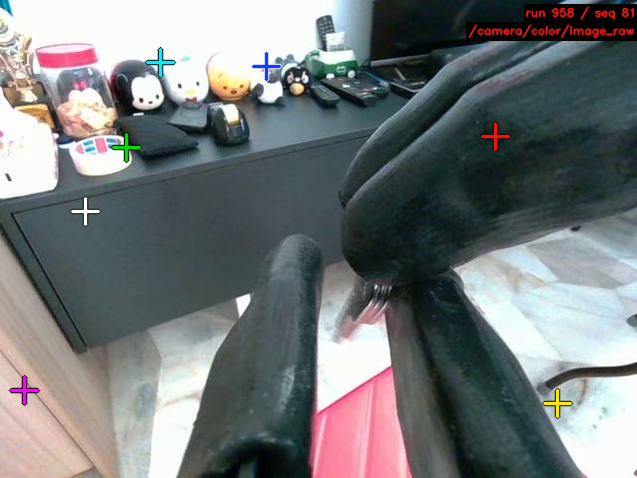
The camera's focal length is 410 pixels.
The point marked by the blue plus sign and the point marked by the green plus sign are 51.1 cm apart.
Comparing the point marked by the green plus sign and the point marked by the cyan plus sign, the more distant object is the point marked by the cyan plus sign.
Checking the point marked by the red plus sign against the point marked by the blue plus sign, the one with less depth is the point marked by the red plus sign.
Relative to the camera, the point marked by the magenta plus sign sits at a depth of 57.4 cm.
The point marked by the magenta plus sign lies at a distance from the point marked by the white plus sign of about 27.7 cm.
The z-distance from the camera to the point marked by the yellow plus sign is 93.3 cm.
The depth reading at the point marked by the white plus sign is 64.9 cm.
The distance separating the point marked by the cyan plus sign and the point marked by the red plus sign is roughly 106.3 cm.
